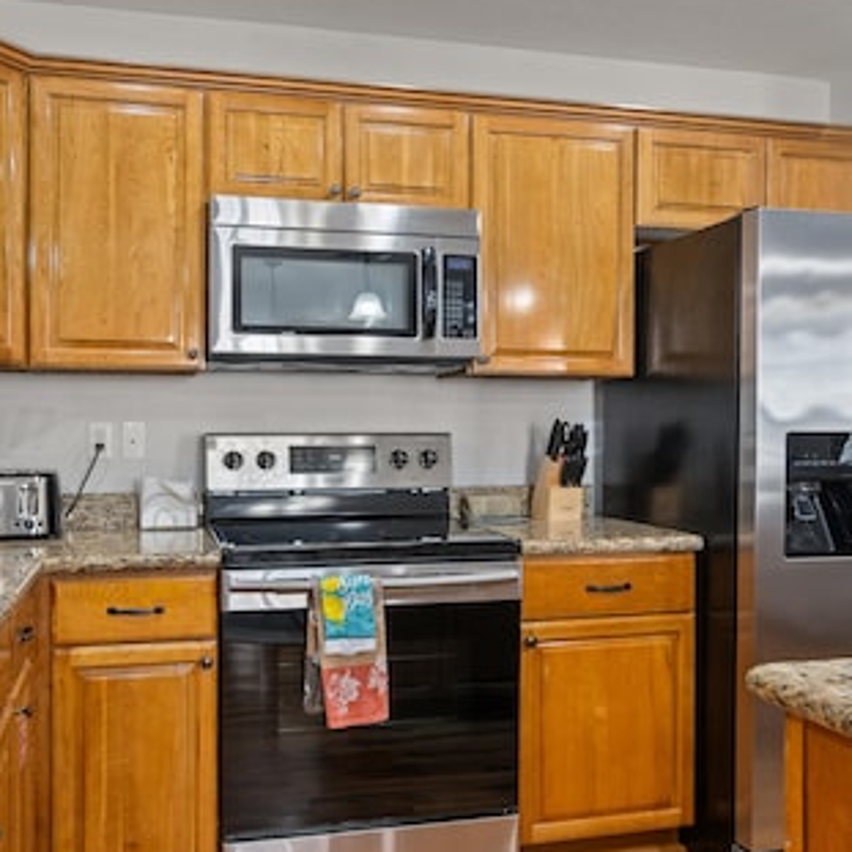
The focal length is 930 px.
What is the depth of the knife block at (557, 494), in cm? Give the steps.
Opposite edges: (552, 459), (552, 528)
Physical span ≈ 21.0 cm
Span in pixels = 528 - 459 = 69 px
Distance = focal length * physical span / span in pixels = 930 * 21.0 / 69 = 283.0 cm
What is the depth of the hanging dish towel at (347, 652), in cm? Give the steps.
Opposite edges: (340, 573), (349, 728)
Physical span ≈ 36.3 cm
Span in pixels = sqrt((349 - 340)^2 + (728 - 573)^2) = 155 px
Distance = focal length * physical span / span in pixels = 930 * 36.3 / 155 = 217.8 cm
